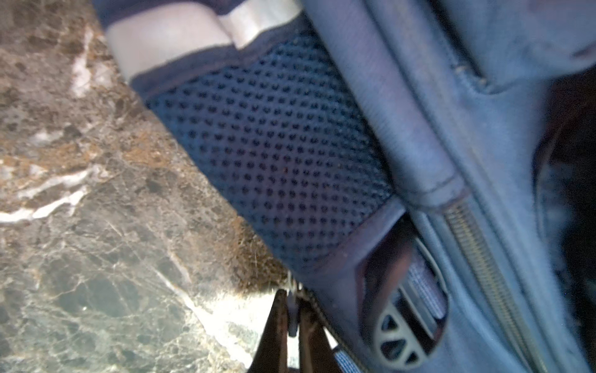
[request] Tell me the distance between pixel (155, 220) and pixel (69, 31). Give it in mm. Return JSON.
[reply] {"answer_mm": 85}
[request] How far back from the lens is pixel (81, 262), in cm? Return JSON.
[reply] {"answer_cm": 10.1}
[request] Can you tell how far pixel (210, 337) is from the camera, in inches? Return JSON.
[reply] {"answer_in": 4.3}
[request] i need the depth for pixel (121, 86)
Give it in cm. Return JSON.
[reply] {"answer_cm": 9.4}
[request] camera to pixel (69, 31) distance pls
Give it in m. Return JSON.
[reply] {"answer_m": 0.091}
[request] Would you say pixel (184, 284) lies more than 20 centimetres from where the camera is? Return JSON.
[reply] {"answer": false}
